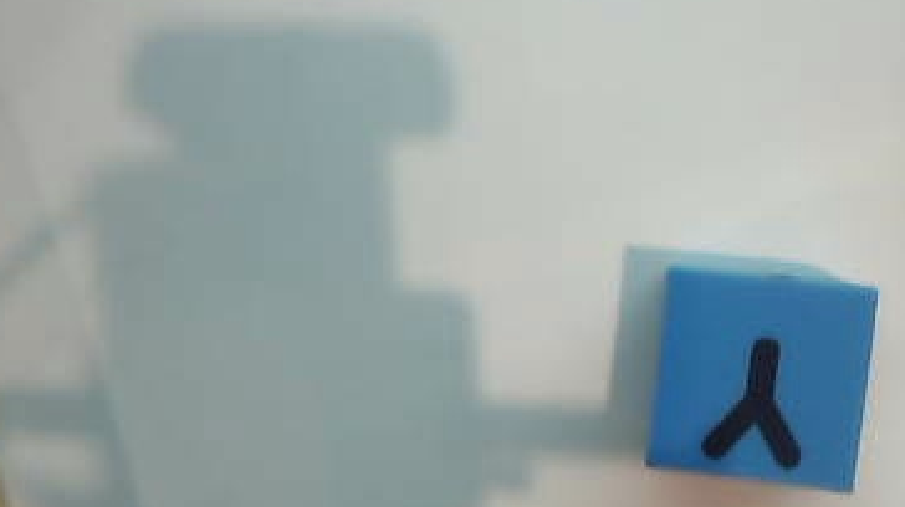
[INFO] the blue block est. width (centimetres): 5
